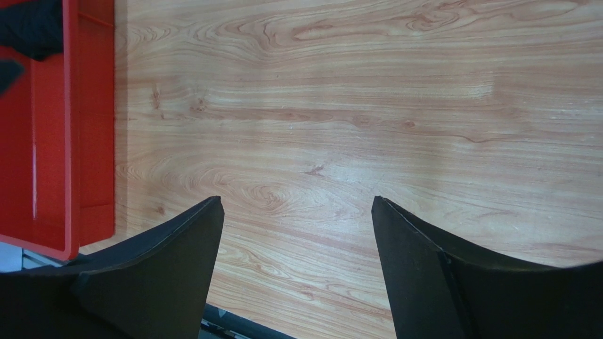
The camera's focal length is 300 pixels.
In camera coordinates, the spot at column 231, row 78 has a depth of 40 cm.
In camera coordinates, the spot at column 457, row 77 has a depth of 28 cm.
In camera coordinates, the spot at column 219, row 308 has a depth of 42 cm.
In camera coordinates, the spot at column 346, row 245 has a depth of 33 cm.
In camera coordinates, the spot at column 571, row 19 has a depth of 24 cm.
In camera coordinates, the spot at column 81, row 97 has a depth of 45 cm.
